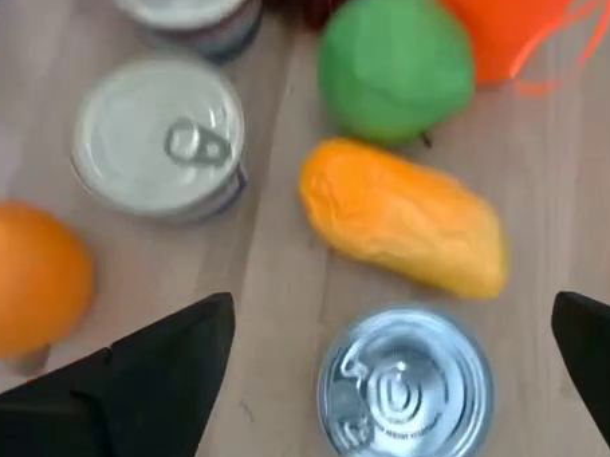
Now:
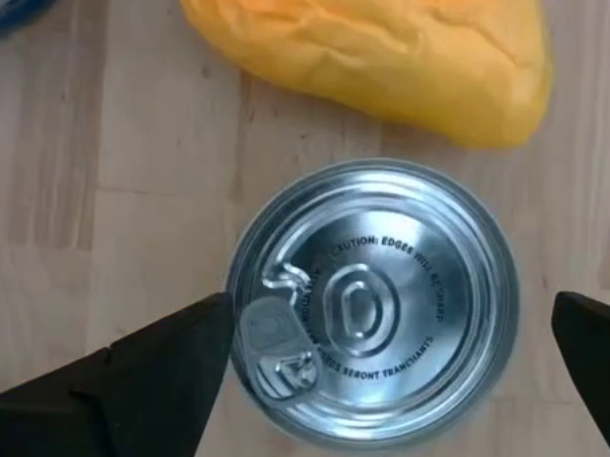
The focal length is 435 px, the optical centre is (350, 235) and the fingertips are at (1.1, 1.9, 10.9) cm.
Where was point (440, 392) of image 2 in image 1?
[449, 449]
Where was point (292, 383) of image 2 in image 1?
[356, 438]
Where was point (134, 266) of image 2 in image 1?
[255, 360]
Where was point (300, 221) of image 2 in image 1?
[363, 337]
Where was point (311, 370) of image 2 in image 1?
[367, 430]
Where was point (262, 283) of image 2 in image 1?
[340, 372]
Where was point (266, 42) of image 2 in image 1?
[355, 244]
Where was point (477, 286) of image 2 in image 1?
[469, 382]
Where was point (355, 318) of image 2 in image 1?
[394, 398]
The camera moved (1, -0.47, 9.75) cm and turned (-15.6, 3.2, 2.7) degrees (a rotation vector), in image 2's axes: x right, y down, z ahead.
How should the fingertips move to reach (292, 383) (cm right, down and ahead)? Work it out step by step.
In image 1: (356, 438)
Lens distortion: small
Corrected for the turn = (356, 438) rotated by (15.6, -3.2, -2.7) degrees = (338, 307)
Shift in y = 307 − 383 = -76 px
Pixels from centre = 307 − 235 = 72 px
Depth = (focal length × move down − pixels from centre × move ahead) / shift = (435 × (-0.47) − 72 × 9.75) / (-76) = (-204.45 − 702) / (-76) = -906.45 / (-76) = 11.9 cm
Right of the camera = (x − centre x) × depth / focal length = (292 − 350) × 11.9 / 435 = -1.6 cm
Down from the camera = (y − centre y) × depth / focal length = (383 − 235) × 11.9 / 435 = 4.0 cm
Offset = (right, down, depth) − fingertips = (-1.6, 4.0, 11.9) − (1.1, 1.9, 10.9) = (-2.7, 2.1, 1.0) cm
Between the fingers? no
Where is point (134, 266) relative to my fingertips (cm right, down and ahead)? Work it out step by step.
In image 1: (255, 360)
Lens distortion: small
Corrected for the turn = (255, 360) rotated by (15.6, -3.2, -2.7) degrees = (237, 244)
Shift in x = 237 − 134 = 103 px
Pixels from centre = 237 − 350 = -113 px
Depth = (focal length × move right − pixels from centre × move ahead) / shift = (435 × 1 − (-113) × 9.75) / 103 = (435 − (-1101.75)) / 103 = 1536.75 / 103 = 14.9 cm
Right of the camera = (x − centre x) × depth / focal length = (134 − 350) × 14.9 / 435 = -7.4 cm
Down from the camera = (y − centre y) × depth / focal length = (266 − 235) × 14.9 / 435 = 1.1 cm
Offset = (right, down, depth) − fingertips = (-7.4, 1.1, 14.9) − (1.1, 1.9, 10.9) = (-8.5, -0.8, 4.0) cm
Between the fingers? no
